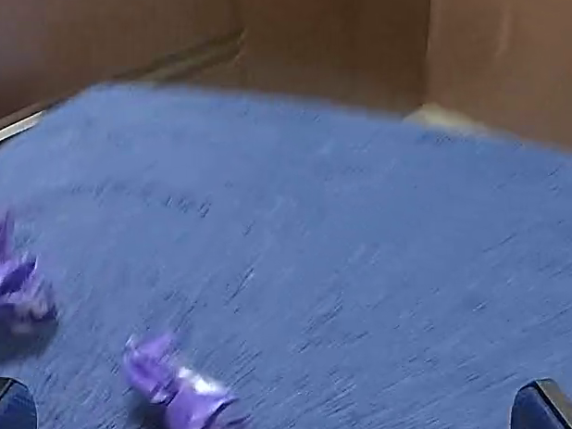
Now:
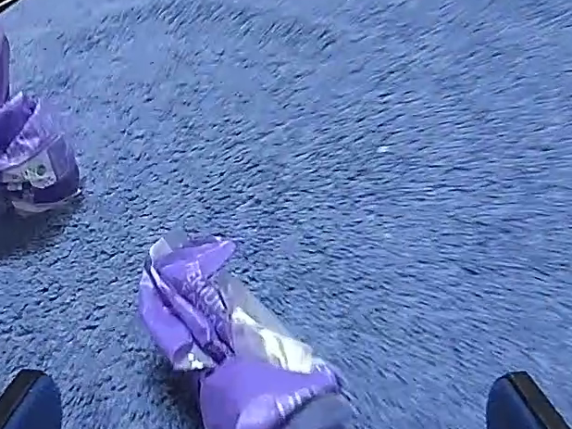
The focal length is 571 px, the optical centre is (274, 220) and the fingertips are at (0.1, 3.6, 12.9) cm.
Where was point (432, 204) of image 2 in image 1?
[284, 307]
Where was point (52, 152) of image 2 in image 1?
[45, 291]
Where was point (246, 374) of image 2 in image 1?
[190, 397]
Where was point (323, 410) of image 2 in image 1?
[234, 410]
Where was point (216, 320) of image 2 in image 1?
[170, 374]
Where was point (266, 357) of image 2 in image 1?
[199, 389]
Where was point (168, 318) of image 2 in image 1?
[143, 375]
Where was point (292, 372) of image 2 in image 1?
[214, 394]
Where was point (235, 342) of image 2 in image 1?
[181, 385]
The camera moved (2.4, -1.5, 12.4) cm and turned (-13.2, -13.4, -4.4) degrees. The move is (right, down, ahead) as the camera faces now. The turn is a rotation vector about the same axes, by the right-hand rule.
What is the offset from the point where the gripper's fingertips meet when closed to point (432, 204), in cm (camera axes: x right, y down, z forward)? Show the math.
Same point in image 1: (284, 307)
Lens distortion: too large to triangulate
Estimated depth ≈ 18.5 cm
Right of the camera ≈ 5.3 cm
Down from the camera ≈ -0.6 cm
Offset = (right, down, depth) - fingertips = (5.3, -0.6, 18.5) - (0.1, 3.6, 12.9) = (5.2, -4.2, 5.6) cm
Between the fingers? no
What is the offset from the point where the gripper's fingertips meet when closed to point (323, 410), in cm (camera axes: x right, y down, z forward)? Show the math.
Same point in image 1: (234, 410)
Lens distortion: small
Corrected for the turn = (234, 410) rotated by (13.2, 13.4, 4.4) degrees = (359, 274)
Parallax in y = 274 - 410 = -136 px
Pixels from centre = 274 - 220 = 54 px
Depth = (focal length × move down - pixels from centre × move ahead) / parallax = (571 × (-1.5) - 54 × 12.4) / (-136) = (-856.5 - 669.6) / (-136) = -1526.1 / (-136) = 11.2 cm
Right of the camera ≈ 1.0 cm
Down from the camera ≈ 3.9 cm
Offset = (right, down, depth) - fingertips = (1.0, 3.9, 11.2) - (0.1, 3.6, 12.9) = (0.9, 0.3, -1.7) cm
Between the fingers? yes
